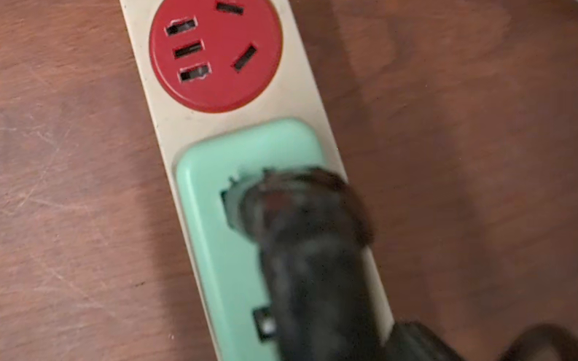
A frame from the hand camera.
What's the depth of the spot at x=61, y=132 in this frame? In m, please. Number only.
0.155
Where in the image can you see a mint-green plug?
x=221, y=225
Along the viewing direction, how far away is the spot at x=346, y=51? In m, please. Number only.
0.160
